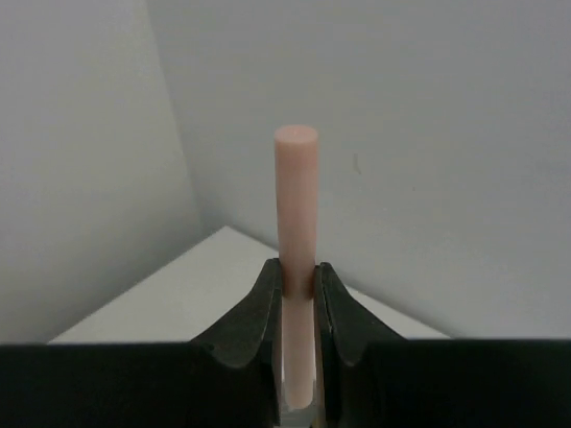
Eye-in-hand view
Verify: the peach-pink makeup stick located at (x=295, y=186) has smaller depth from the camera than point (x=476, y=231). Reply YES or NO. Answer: YES
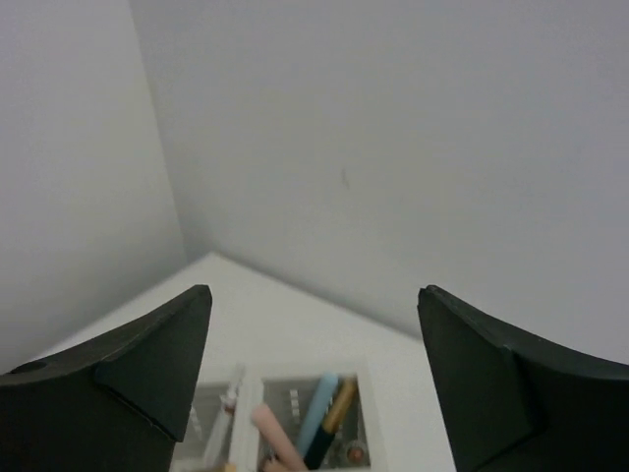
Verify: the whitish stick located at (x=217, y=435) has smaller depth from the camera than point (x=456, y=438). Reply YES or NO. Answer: NO
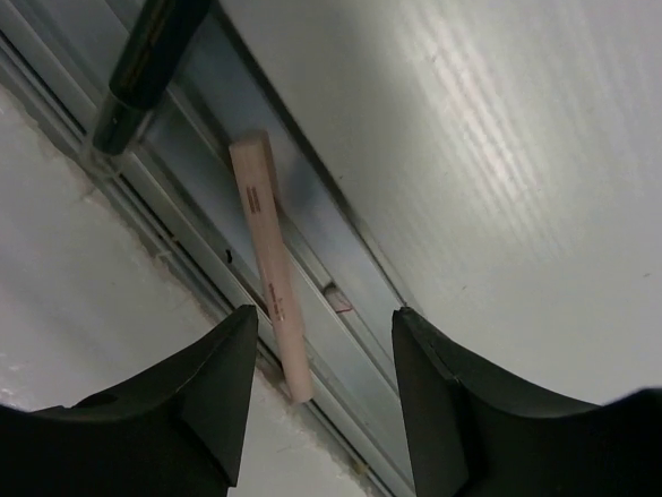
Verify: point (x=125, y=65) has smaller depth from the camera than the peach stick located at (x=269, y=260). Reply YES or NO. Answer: YES
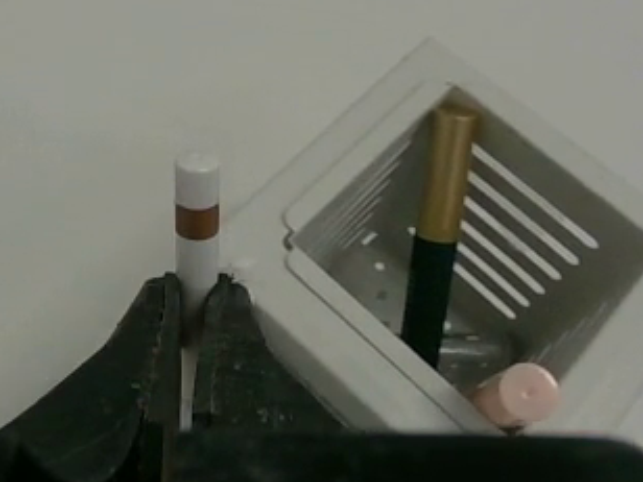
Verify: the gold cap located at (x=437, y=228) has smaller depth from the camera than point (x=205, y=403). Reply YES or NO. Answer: NO
